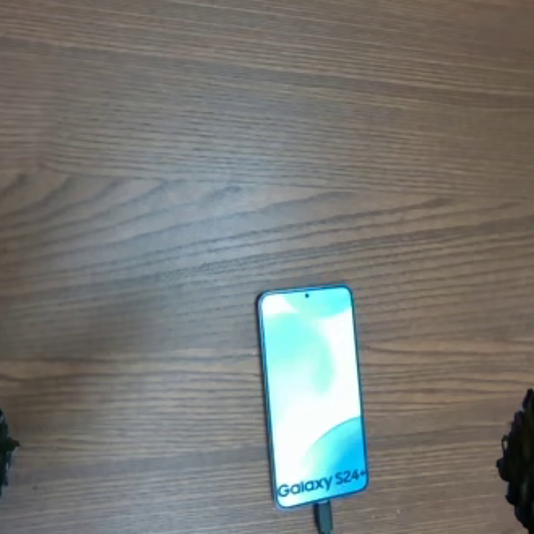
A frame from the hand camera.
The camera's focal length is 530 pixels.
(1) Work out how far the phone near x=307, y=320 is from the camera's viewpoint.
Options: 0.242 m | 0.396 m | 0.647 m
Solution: 0.396 m
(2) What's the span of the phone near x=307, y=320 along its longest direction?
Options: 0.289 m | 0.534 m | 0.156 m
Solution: 0.156 m
